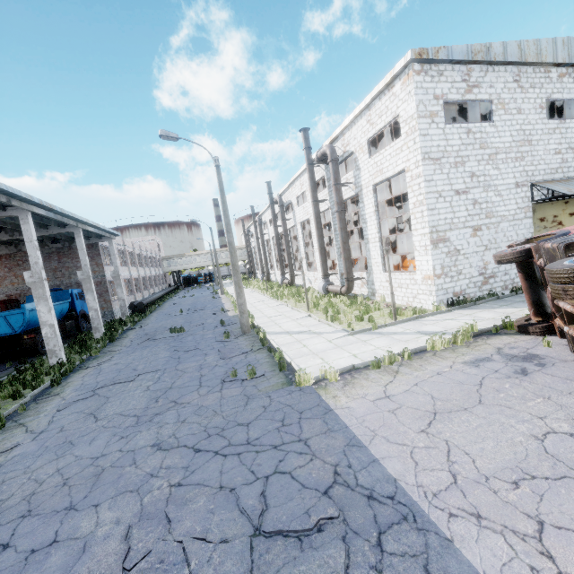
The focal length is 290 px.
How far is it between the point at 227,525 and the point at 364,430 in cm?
289

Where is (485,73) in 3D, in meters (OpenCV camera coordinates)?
(9.35, -10.07, 13.51)

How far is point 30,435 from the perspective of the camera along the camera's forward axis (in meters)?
7.58

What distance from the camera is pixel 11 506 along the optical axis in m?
5.08

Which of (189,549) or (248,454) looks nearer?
(189,549)

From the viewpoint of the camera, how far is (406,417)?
5.84m

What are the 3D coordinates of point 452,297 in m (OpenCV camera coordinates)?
(7.92, 0.49, 13.73)

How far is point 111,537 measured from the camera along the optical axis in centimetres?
409

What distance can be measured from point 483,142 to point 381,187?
5337 mm

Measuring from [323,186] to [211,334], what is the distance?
80.0ft

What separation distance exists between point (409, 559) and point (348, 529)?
2.46 feet

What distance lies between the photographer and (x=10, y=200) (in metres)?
12.5

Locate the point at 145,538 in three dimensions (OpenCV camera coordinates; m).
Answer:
(-1.96, 3.50, 3.99)

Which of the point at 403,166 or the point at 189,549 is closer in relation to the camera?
the point at 189,549

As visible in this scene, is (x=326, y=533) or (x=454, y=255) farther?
(x=454, y=255)

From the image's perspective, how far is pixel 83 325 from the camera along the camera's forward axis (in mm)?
23328

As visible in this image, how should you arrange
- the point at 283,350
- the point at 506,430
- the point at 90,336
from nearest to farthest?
the point at 506,430 → the point at 283,350 → the point at 90,336

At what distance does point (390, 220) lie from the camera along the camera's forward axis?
43406 mm

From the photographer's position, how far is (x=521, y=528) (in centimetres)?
339

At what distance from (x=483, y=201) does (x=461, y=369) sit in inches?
406

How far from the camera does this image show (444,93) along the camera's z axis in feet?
42.5

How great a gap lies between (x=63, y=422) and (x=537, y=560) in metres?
10.2

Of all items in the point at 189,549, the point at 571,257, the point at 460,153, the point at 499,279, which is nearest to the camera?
the point at 189,549
